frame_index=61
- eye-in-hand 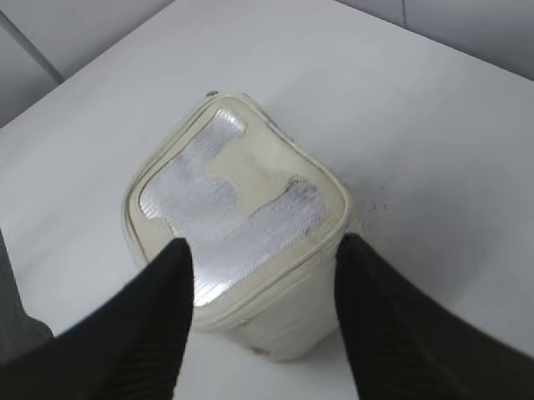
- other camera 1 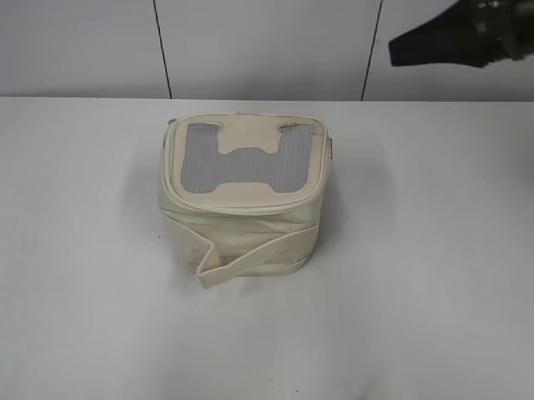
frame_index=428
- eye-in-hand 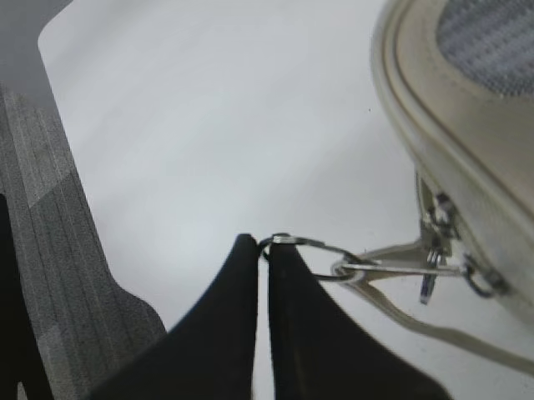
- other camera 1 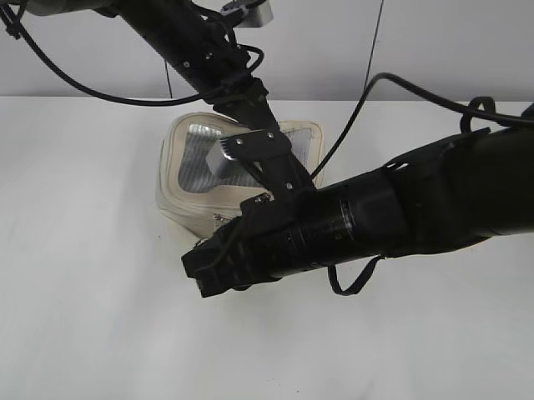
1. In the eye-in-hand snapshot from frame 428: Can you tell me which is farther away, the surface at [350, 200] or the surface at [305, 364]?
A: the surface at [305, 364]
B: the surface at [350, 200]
B: the surface at [350, 200]
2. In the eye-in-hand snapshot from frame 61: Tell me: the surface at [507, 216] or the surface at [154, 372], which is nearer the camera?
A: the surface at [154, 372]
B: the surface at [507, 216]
A: the surface at [154, 372]
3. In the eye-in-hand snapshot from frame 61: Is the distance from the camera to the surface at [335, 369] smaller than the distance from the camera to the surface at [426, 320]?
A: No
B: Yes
A: No
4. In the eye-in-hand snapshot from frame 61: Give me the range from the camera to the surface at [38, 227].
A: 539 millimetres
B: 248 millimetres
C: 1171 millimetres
A: 539 millimetres
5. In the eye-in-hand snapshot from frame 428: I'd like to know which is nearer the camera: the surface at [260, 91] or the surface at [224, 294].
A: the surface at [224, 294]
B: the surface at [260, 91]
A: the surface at [224, 294]
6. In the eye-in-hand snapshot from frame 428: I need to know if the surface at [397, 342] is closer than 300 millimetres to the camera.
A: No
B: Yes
B: Yes
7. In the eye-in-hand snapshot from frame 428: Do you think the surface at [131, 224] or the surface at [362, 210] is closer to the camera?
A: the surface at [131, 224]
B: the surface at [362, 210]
B: the surface at [362, 210]
